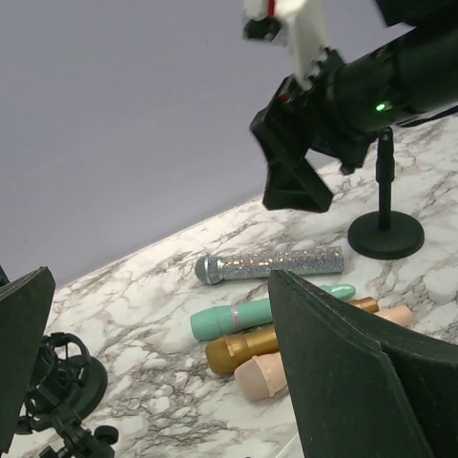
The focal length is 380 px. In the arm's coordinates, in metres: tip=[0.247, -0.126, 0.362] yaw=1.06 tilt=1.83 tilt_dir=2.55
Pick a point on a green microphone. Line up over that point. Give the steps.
Green microphone: at (224, 320)
Going straight down, the gripper lands: below the image
Gap right in the image ≈ -0.021 m
Gap up in the image ≈ 0.253 m
Image right, in the arm's axes = (cos(yaw), sin(yaw)) = (cos(1.06), sin(1.06)) = (0.489, 0.872)
Image up, in the arm's axes = (-sin(yaw), cos(yaw)) = (-0.872, 0.489)
Move = gap right × image right + gap up × image up = -0.021 × (0.489, 0.872) + 0.253 × (-0.872, 0.489) = (-0.231, 0.105) m
New position = tip + move = (0.247, -0.126) + (-0.231, 0.105) = (0.016, -0.021) m
Distance to move = √((-0.231)² + 0.105²) = 0.254 m
Lined up before the move (within 0.02 m)? 0.254 ≥ 0.02, so no
